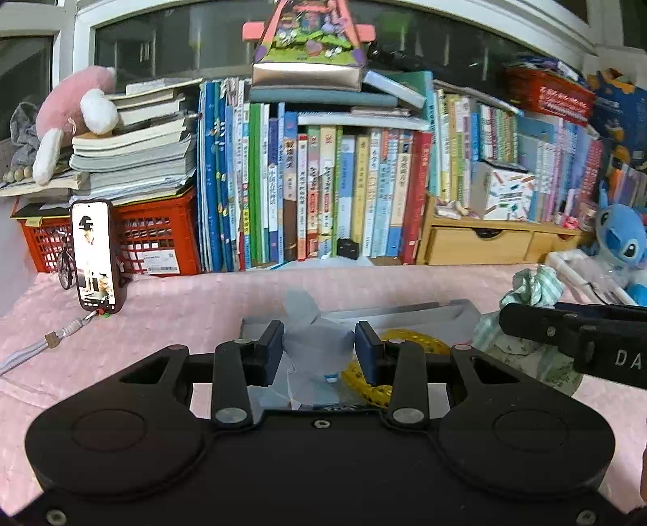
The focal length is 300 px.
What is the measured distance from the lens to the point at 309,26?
0.390 metres

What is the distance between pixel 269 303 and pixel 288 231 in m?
0.134

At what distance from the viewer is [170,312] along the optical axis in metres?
0.375

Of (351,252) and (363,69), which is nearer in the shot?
(363,69)

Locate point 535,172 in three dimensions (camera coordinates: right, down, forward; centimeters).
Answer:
(42.0, -16.2, 46.8)

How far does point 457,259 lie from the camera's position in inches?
19.93

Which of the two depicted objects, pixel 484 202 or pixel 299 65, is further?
pixel 484 202

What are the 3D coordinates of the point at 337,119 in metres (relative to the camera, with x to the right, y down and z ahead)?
(0.022, -0.196, 0.409)

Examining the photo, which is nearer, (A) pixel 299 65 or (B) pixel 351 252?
(A) pixel 299 65

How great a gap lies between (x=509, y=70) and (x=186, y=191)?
708 mm

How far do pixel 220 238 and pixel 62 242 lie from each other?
0.292 meters

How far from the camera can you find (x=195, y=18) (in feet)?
1.591

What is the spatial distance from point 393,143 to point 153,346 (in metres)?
0.452

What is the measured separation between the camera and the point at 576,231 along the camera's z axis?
1.674 ft

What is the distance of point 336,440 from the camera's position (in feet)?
0.173

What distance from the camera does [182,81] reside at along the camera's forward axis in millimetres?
337

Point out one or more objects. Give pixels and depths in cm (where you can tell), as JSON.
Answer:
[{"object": "pink-covered counter", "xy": [181, 308], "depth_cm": 38.6}, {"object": "crumpled white tissue", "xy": [313, 340]}]

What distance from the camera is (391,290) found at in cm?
45.1
